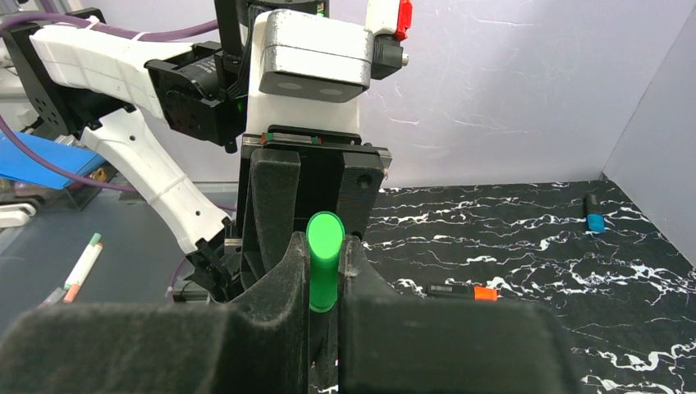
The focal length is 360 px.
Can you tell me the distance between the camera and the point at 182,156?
2.476ft

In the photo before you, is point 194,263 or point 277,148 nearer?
point 277,148

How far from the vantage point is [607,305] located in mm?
552

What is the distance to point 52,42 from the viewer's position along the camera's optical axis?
334mm

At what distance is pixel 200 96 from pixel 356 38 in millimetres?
166

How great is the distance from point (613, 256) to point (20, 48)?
87.1 cm

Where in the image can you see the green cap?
(324, 263)

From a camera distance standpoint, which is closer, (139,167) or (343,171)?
(343,171)

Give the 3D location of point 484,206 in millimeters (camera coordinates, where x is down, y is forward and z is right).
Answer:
(12, 726, 278)

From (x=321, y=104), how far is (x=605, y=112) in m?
0.773

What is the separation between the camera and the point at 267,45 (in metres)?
0.129

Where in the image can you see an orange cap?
(486, 293)

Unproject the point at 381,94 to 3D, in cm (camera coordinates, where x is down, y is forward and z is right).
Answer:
(-19.9, 66.8, 6.1)

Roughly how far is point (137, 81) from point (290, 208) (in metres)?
0.221

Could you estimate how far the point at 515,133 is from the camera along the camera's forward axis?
2.422ft

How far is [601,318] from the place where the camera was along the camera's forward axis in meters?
0.536

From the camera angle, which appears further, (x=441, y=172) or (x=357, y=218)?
(x=441, y=172)

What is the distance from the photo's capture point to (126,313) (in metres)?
0.033

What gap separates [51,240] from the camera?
67.6cm
